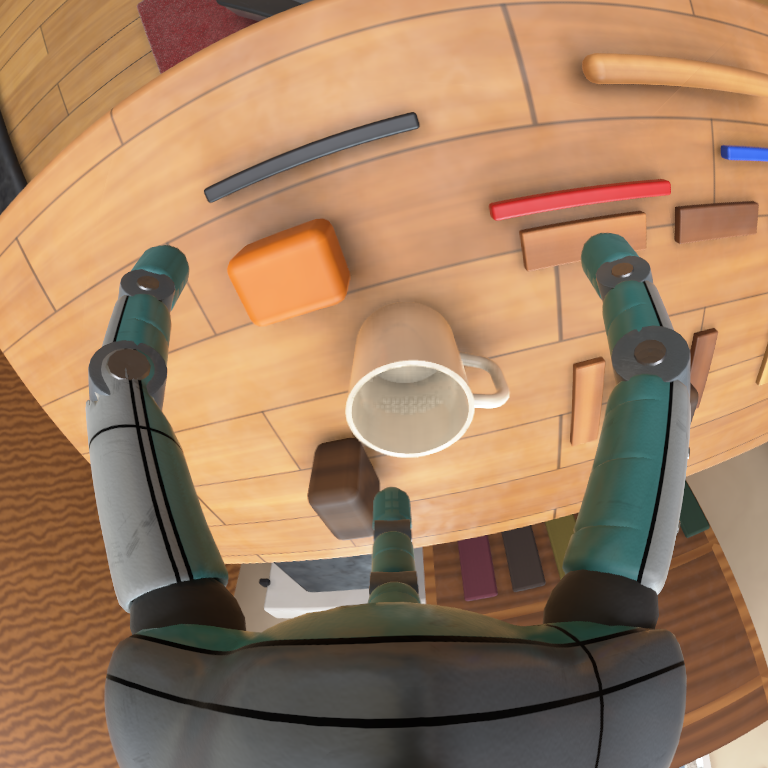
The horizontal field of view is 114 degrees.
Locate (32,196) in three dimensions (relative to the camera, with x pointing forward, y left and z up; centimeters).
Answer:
(23.6, 34.8, 18.5)

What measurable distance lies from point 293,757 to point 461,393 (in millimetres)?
287

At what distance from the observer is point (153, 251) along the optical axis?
10.0cm

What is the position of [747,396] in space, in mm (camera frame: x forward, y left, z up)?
(388, -534, -18)

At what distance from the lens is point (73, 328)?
0.33 metres

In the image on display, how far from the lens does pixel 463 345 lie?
349 millimetres

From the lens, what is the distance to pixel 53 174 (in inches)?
8.97

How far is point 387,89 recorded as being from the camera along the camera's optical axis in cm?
21.7

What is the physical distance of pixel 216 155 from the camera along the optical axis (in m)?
0.24

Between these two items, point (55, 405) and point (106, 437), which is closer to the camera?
point (106, 437)

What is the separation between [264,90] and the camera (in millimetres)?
214

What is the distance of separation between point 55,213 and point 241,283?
23.4cm

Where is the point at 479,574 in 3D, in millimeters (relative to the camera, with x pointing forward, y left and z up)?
(933, -257, -513)

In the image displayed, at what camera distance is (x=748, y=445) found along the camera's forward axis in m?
0.46

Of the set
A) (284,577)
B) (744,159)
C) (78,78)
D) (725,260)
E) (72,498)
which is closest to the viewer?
(744,159)

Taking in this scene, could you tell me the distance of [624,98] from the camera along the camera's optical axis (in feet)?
0.67

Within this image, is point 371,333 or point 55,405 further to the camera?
point 55,405

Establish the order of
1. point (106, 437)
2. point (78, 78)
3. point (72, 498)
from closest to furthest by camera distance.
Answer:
1. point (106, 437)
2. point (78, 78)
3. point (72, 498)

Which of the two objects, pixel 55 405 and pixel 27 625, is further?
pixel 27 625

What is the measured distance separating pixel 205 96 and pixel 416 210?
0.19m

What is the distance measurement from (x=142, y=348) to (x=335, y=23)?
0.881ft

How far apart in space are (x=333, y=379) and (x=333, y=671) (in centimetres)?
35.5

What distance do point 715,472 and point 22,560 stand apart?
113.89 inches
